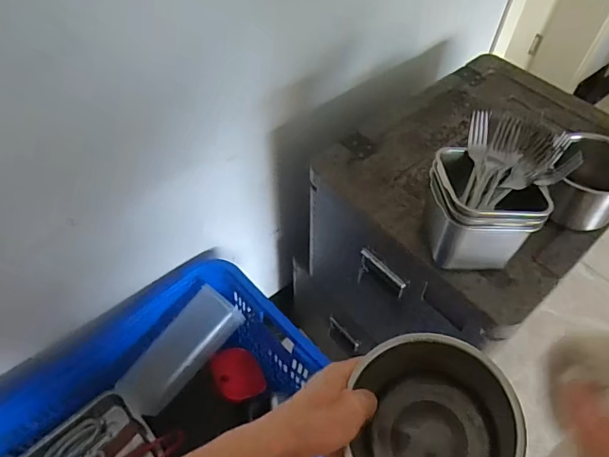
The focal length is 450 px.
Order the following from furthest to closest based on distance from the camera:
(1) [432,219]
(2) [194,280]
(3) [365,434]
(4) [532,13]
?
(4) [532,13], (2) [194,280], (1) [432,219], (3) [365,434]

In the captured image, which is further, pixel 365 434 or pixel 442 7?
pixel 442 7

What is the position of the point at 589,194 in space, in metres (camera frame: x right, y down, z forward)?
(0.435, -0.052, 0.660)

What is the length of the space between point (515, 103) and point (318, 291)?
0.612 metres

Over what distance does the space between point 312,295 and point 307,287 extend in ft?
0.080

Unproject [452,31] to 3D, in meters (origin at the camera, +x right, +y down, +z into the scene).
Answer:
(0.360, -0.477, 1.068)

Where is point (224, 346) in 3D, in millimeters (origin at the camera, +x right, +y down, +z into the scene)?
(-173, 257, 982)

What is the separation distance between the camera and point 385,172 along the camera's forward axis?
77.6 cm

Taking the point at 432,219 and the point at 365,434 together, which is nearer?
the point at 365,434

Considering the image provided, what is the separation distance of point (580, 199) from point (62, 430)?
1.006 metres

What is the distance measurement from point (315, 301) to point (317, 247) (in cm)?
25.1

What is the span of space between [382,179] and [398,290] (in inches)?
7.62

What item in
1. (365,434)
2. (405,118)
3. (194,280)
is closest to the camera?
(365,434)

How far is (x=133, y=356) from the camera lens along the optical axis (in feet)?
3.063

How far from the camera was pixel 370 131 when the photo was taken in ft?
2.759

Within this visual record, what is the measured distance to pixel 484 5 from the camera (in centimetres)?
111.1

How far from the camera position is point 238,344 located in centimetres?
99.3

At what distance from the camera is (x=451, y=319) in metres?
0.675

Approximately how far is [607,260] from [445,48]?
43.24 inches

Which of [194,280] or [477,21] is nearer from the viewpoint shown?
[194,280]

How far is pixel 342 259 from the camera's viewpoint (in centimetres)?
88.7

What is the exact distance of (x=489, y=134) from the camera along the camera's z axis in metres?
0.619

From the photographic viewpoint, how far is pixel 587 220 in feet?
2.246
